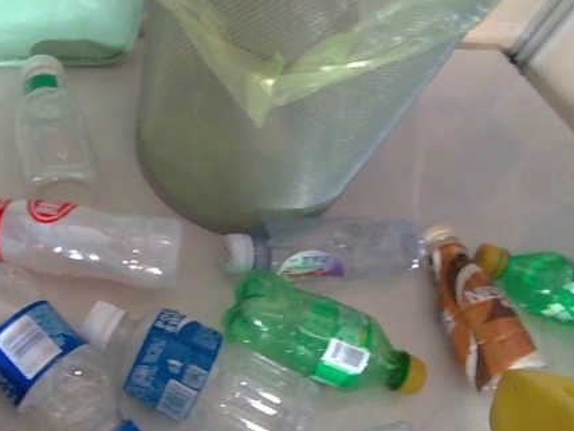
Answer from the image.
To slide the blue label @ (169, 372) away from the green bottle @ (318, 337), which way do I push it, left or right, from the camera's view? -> left
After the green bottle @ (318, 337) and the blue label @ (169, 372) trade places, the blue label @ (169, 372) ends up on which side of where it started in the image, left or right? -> right
